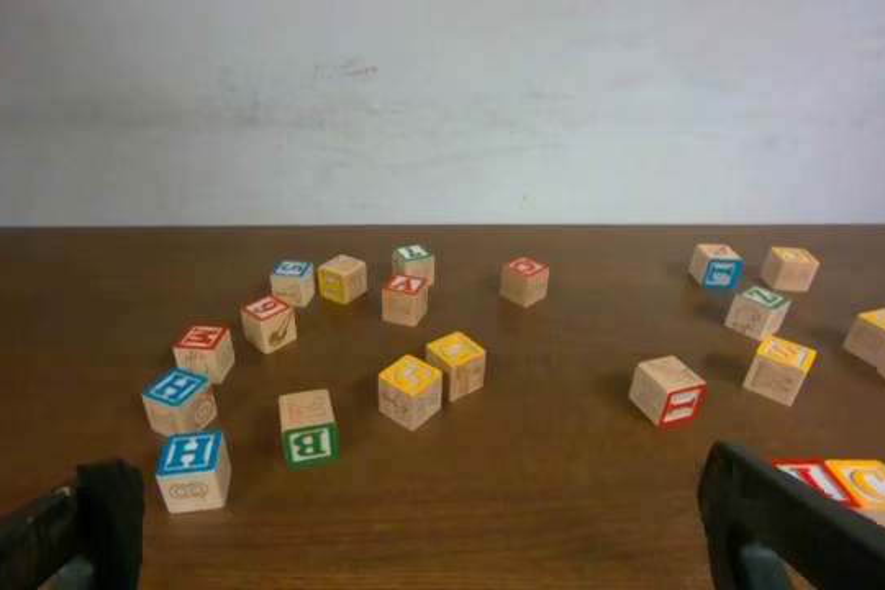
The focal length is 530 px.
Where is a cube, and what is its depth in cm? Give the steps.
Location: (195, 459)
Edge pixels: (188, 435), (198, 509)
Size in pixels = sqrt((198 - 188)^2 + (509 - 435)^2) = 75 px
True size ≈ 4.0 cm
Depth = focal length * true size / size in pixels = 530 * 4.0 / 75 = 28.3 cm
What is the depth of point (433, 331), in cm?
43.5
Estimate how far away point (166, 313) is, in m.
0.458
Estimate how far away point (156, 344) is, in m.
0.420
